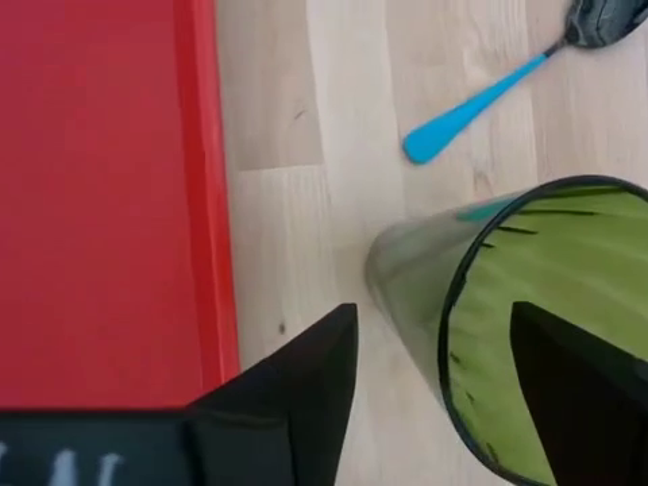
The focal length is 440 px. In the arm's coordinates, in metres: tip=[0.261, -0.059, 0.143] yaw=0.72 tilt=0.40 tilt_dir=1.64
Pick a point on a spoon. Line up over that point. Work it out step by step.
Spoon: pixel (602, 20)
Going straight down, the gripper lands at: (345, 265)
Offset right in the picture ≈ 0.159 m
Offset up in the picture ≈ 0.152 m
Picture right, in the arm's axes = (cos(yaw), sin(yaw)) = (cos(0.72), sin(0.72)) = (0.752, 0.659)
Picture up, in the arm's axes = (-sin(yaw), cos(yaw)) = (-0.659, 0.752)
Move = offset right × picture right + offset up × picture up = 0.159 × (0.752, 0.659) + 0.152 × (-0.659, 0.752) = (0.019, 0.219) m
Goal = tip + move = (0.261, -0.059) + (0.019, 0.219) = (0.280, 0.160) m
Length of the move = √(0.019² + 0.219²) = 0.220 m
Lined up before moving (within 0.02 m)? 0.220 ≥ 0.02, so no
